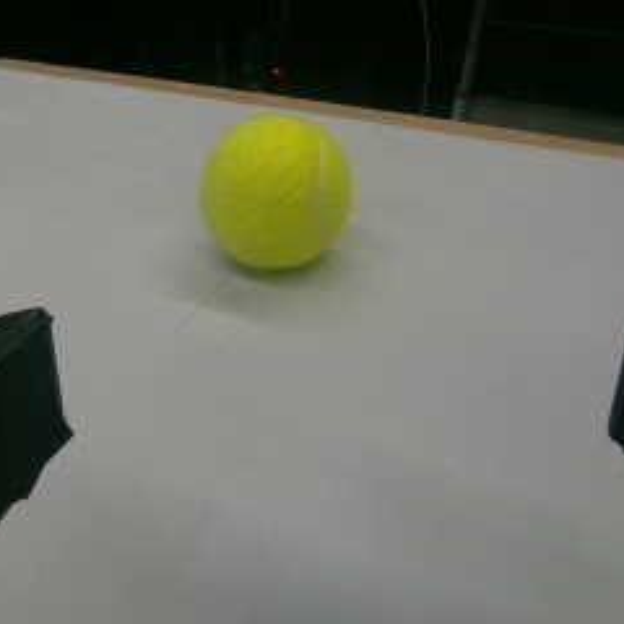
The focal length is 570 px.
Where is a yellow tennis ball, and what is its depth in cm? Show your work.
Pixel: (274, 188)
Endpoints: (274, 115), (274, 269)
Span in pixels = 269 − 115 = 154 px
Real span ≈ 6.3 cm
Depth = focal length × real span / span in pixels = 570 × 6.3 / 154 = 23.3 cm
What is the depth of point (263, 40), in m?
1.721
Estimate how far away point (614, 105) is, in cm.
136.3
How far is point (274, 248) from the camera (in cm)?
23.4
